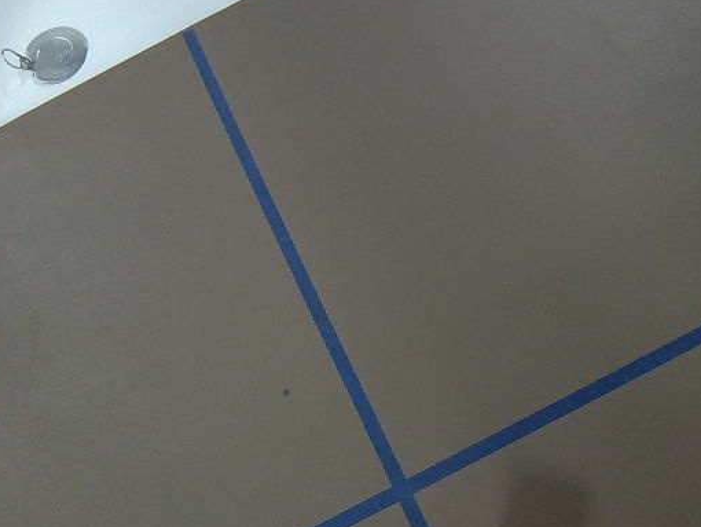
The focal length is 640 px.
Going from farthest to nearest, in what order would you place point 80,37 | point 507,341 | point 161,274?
point 80,37 → point 161,274 → point 507,341

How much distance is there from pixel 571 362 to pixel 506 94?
20.2 cm

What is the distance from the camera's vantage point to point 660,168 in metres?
0.434

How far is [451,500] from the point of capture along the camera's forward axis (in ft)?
1.324

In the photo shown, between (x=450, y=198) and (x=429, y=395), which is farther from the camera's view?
(x=450, y=198)

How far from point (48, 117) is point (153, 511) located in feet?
1.077

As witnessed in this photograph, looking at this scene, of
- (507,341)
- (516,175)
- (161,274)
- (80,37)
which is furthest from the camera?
(80,37)

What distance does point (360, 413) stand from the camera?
429 millimetres

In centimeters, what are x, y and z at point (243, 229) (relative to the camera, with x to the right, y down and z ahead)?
(-7.9, -2.6, 48.2)

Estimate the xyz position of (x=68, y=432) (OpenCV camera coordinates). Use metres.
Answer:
(-0.202, 0.121, 0.465)

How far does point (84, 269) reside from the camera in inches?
19.61

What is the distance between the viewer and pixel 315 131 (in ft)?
1.616

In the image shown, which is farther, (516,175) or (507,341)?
(516,175)

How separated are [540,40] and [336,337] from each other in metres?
0.270

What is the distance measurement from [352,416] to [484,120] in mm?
234

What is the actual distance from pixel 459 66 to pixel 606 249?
6.96 inches

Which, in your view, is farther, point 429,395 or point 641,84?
point 641,84

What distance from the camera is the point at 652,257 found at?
1.376 ft

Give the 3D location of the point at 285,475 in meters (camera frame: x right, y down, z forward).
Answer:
(-0.044, 0.142, 0.428)

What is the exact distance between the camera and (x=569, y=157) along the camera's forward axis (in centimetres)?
44.9

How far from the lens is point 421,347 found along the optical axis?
0.433 m

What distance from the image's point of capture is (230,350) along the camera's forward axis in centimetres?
45.8

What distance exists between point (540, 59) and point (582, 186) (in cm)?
10.5
